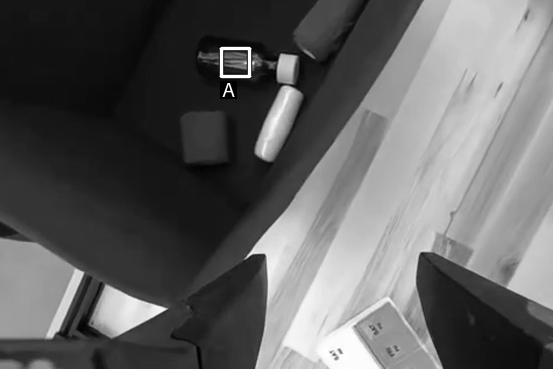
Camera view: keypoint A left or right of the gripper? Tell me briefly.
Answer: Looks like left.
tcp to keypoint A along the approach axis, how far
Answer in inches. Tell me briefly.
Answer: Looks like 12.8 inches.
